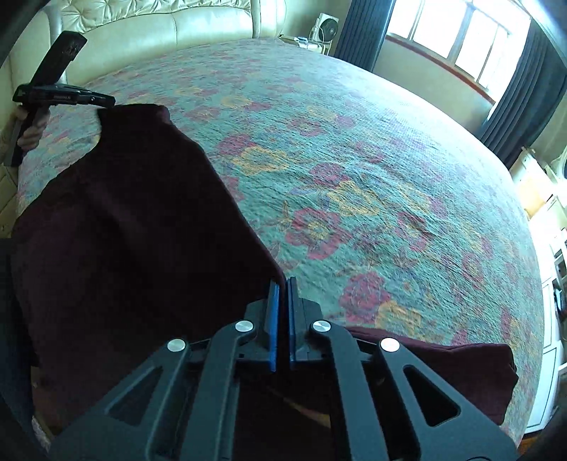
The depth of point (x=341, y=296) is 17.0 cm.
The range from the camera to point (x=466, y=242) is 24.4 cm.
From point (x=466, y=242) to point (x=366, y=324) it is 23.4 cm.
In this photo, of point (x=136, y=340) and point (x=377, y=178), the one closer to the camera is point (x=136, y=340).
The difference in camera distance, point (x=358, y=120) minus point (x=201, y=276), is 21.5 cm.
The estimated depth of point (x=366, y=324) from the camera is 15.9 cm.
